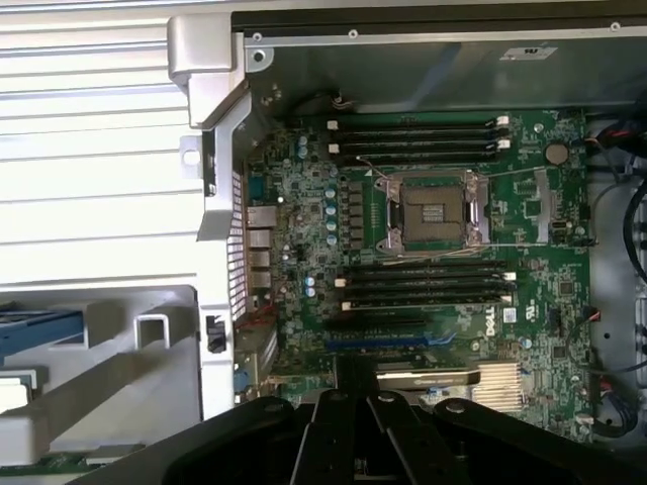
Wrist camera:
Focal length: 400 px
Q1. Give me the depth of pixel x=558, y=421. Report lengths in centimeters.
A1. 36.4 centimeters

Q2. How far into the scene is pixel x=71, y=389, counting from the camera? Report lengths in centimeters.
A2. 27.8 centimeters

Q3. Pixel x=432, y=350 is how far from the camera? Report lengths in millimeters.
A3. 333 millimeters

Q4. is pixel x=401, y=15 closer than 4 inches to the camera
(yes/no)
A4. No

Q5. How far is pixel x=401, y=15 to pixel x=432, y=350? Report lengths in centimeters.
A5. 24.8 centimeters

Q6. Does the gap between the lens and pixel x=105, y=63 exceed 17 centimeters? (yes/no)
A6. Yes

